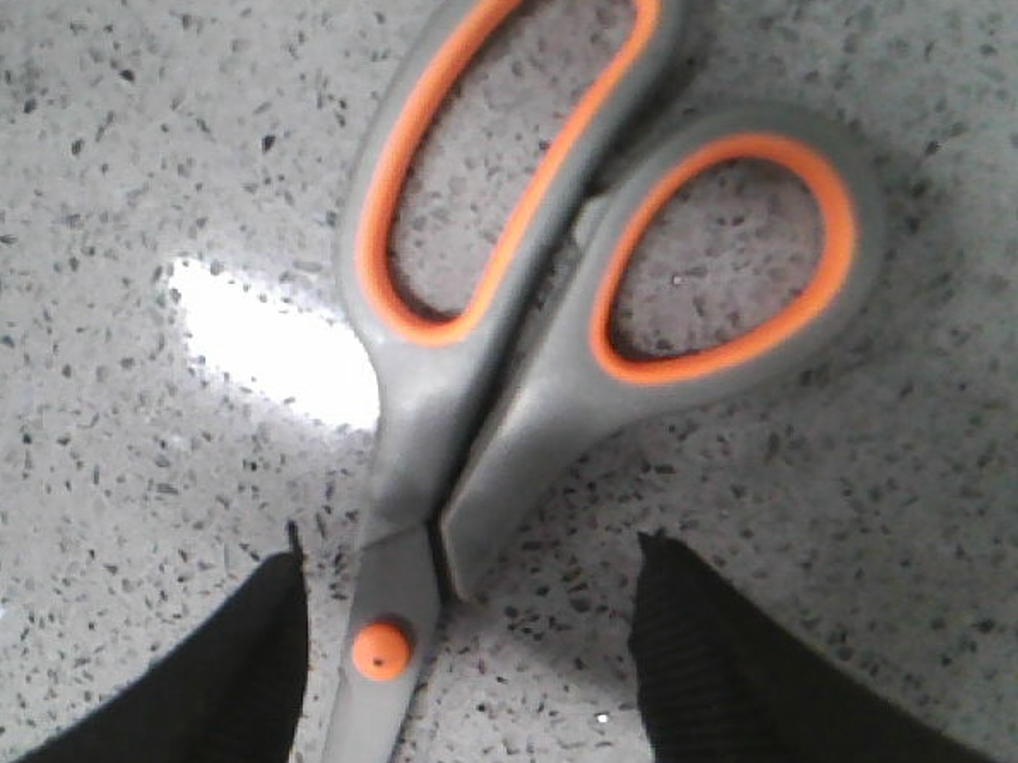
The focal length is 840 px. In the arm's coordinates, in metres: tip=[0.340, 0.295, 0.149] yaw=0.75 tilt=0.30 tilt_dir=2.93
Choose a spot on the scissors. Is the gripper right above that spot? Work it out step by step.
Scissors: at (421, 485)
Spot straight below the gripper: (500, 563)
Offset right in the image ≈ -0.012 m
Offset up in the image ≈ 0.014 m
Image right, in the arm's axes = (cos(yaw), sin(yaw)) = (cos(0.75), sin(0.75)) = (0.732, 0.682)
Image up, in the arm's axes = (-sin(yaw), cos(yaw)) = (-0.682, 0.732)
Move = offset right × image right + offset up × image up = -0.012 × (0.732, 0.682) + 0.014 × (-0.682, 0.732) = (-0.018, 0.002) m
Target = tip + move = (0.340, 0.295) + (-0.018, 0.002) = (0.322, 0.297) m
Distance to move = √((-0.018)² + 0.002²) = 0.018 m
Lined up (within 0.02 m)? 0.018 < 0.02, so yes
